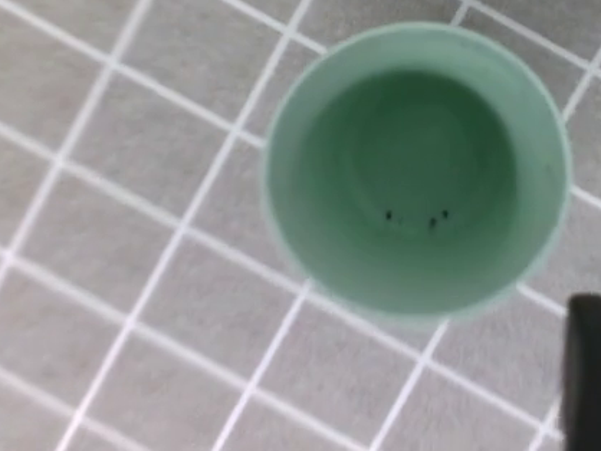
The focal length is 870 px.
Check whether the width of the cup is under 4.5 centimeters. Format: JSON Answer: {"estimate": false}
Could you estimate how far the cup is from the camera, in centimetres? Format: JSON Answer: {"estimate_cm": 33.4}
